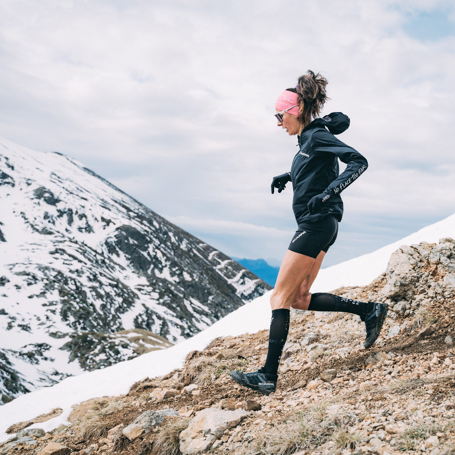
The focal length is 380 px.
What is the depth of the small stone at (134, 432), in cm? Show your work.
Endpoints: (125, 436), (141, 425)
True size ≈ 21.7 cm
Apparent size = sqrt((141 - 125)^2 + (436 - 425)^2) = 19 px
Distance = focal length * true size / apparent size = 380 * 21.7 / 19 = 434.0 cm
